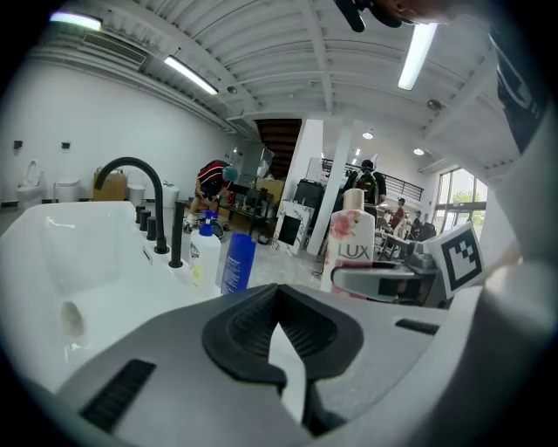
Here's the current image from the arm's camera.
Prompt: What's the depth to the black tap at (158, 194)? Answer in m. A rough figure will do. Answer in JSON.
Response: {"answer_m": 0.3}

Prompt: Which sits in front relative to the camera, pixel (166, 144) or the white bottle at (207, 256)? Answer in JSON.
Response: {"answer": "white bottle at (207, 256)"}

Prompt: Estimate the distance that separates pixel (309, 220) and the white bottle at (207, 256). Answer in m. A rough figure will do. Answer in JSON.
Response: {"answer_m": 2.0}

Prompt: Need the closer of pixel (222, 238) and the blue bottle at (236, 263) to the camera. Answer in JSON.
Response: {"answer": "blue bottle at (236, 263)"}

